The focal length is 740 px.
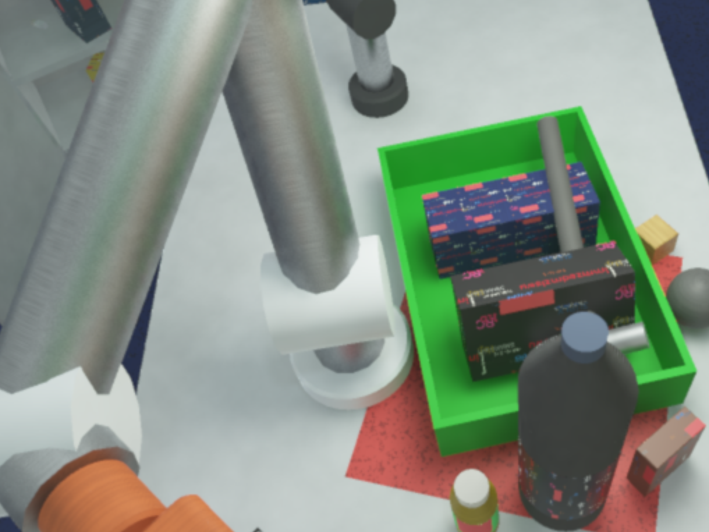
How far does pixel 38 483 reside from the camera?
47.4 cm

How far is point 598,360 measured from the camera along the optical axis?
0.47m

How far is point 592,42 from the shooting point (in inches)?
42.52

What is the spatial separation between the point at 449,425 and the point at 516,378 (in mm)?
129

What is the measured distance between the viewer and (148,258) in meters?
0.53

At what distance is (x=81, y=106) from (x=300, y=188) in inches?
60.34

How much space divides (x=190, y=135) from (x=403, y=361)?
368 millimetres

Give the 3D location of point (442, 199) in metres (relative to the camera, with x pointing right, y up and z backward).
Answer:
(0.102, 0.076, -0.857)

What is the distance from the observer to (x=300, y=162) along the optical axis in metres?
0.62

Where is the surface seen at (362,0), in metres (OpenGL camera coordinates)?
(0.012, 0.319, -0.916)

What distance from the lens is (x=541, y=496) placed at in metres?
0.63

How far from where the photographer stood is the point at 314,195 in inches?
25.09

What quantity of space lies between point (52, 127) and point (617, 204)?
1.54 m

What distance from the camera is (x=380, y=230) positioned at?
3.111 feet

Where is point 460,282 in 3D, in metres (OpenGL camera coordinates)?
(0.110, -0.017, -0.761)

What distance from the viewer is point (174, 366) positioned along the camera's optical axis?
0.89m

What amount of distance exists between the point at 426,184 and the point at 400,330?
0.24 m

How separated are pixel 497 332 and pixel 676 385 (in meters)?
0.18
